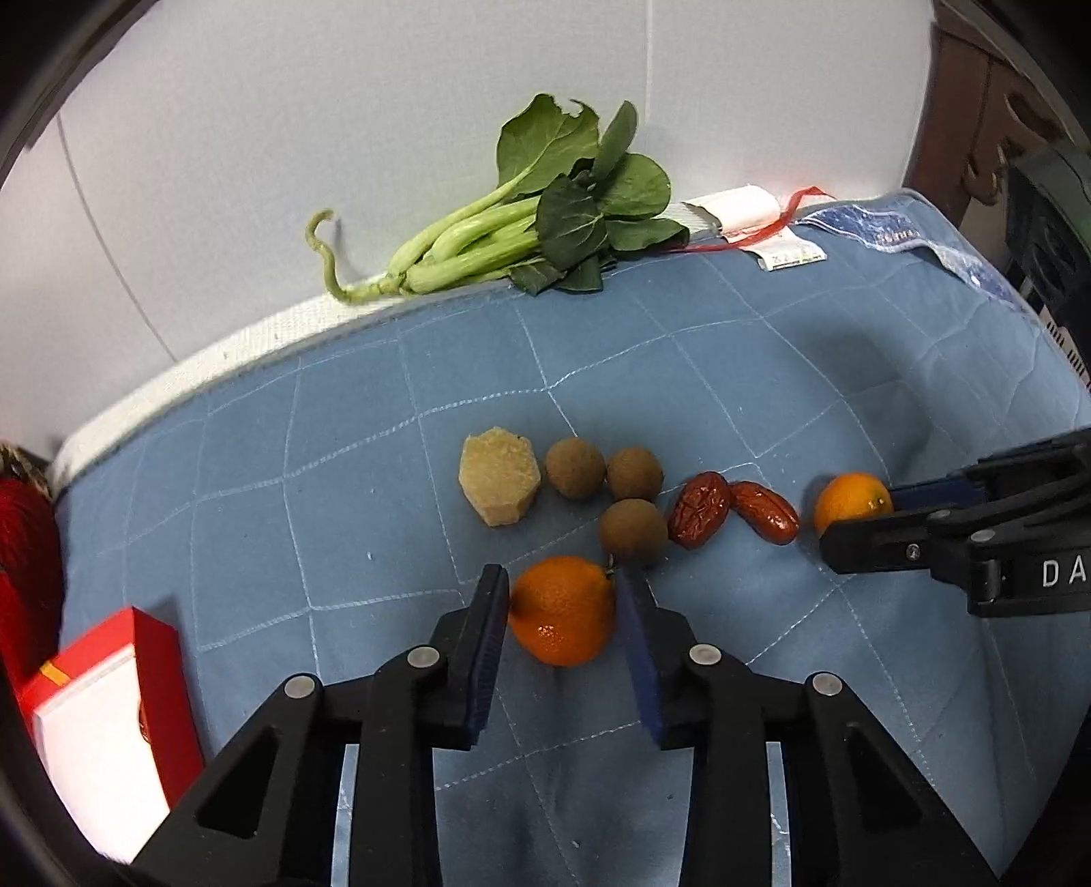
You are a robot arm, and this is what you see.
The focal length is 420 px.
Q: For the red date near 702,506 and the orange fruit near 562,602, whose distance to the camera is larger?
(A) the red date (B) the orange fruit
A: A
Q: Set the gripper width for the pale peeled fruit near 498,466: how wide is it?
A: 1.1in
